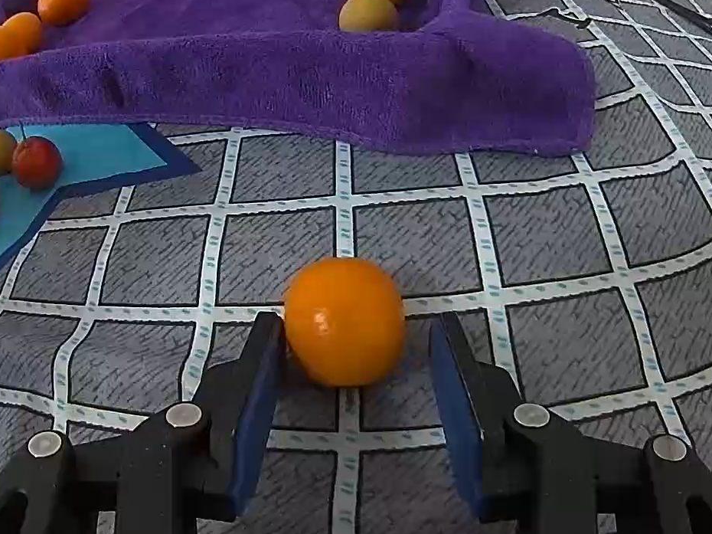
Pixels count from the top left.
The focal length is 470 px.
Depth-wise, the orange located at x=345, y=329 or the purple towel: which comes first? The orange.
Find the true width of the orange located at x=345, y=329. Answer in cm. 2.9 cm.
